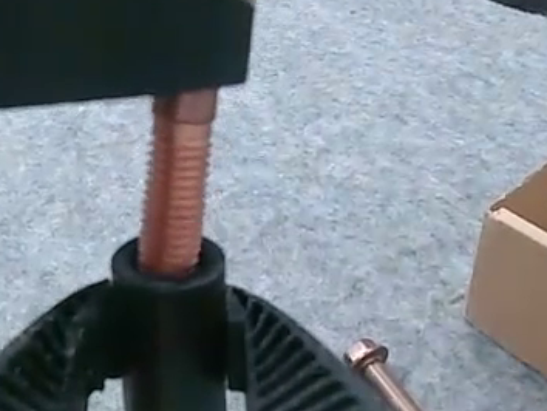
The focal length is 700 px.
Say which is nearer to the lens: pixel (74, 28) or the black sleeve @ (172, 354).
Pixel (74, 28)
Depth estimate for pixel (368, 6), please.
569 millimetres
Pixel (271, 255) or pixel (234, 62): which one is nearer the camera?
Pixel (234, 62)
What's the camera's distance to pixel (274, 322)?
120 millimetres
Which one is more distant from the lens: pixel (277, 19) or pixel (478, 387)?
Pixel (277, 19)
